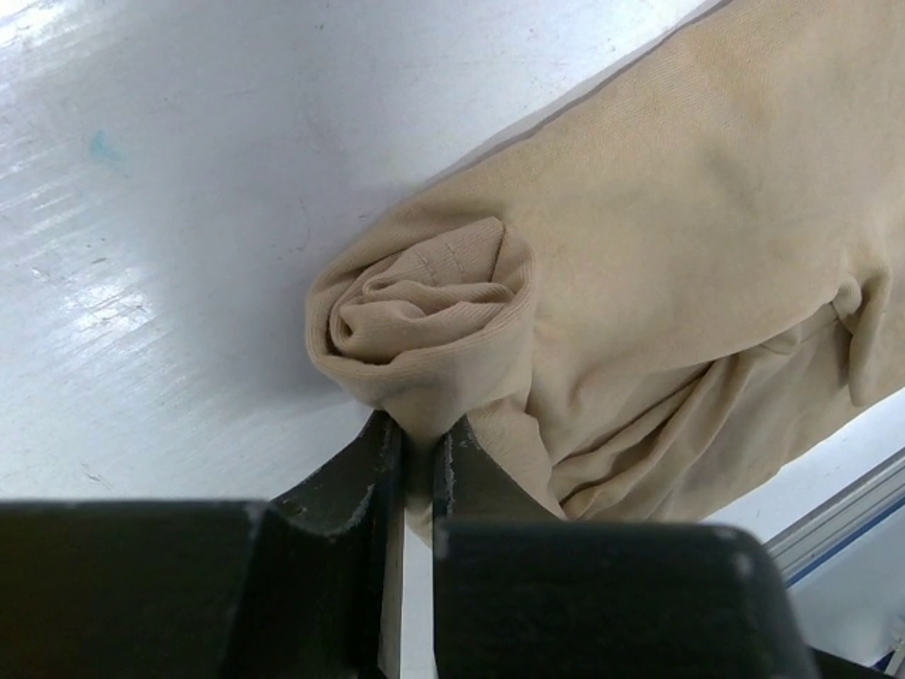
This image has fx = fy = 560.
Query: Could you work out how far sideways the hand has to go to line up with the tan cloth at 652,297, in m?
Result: right 0.07m
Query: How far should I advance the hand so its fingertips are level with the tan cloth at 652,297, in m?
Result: around 0.04m
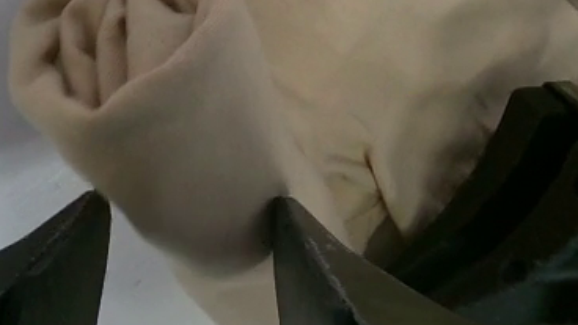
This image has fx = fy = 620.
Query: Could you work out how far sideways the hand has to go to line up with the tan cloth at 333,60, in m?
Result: right 0.04m
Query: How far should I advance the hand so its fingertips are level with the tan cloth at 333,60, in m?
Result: around 0.06m
